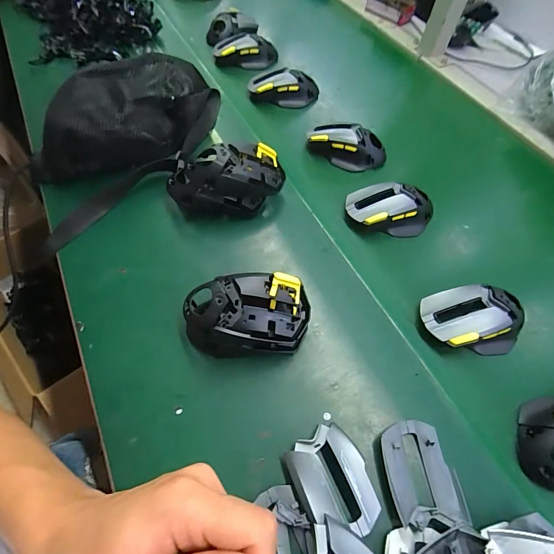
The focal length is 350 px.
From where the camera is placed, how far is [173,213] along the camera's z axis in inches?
17.59

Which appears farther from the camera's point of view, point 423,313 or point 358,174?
point 358,174

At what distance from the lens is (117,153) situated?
45.4cm

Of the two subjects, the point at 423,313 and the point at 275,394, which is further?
the point at 423,313

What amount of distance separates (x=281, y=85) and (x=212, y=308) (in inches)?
16.42

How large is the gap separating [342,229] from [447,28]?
0.483 meters

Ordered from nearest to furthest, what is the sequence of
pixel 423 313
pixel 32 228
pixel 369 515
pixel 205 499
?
pixel 205 499 → pixel 369 515 → pixel 423 313 → pixel 32 228

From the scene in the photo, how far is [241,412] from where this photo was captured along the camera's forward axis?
32.8 centimetres

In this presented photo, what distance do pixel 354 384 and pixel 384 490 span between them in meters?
0.089

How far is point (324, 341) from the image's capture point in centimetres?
36.6

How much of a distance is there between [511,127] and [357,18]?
18.54 inches

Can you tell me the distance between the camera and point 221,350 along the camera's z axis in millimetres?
342

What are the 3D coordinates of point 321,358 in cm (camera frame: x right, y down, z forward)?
(4.4, 8.2, 35.3)

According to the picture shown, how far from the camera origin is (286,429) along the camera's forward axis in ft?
1.054

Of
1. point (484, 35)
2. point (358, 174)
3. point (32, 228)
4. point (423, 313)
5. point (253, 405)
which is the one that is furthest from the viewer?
point (32, 228)

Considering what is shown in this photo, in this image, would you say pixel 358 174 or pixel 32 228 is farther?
pixel 32 228

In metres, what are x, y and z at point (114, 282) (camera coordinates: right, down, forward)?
(-0.182, 0.007, 0.393)

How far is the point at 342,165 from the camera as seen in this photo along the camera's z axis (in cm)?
50.7

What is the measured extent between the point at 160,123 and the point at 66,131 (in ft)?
0.392

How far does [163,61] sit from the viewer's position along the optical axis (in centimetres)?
49.2

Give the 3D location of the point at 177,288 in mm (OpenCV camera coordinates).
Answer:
(-109, 12, 383)

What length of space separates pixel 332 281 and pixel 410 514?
0.231 meters

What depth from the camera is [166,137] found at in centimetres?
47.3
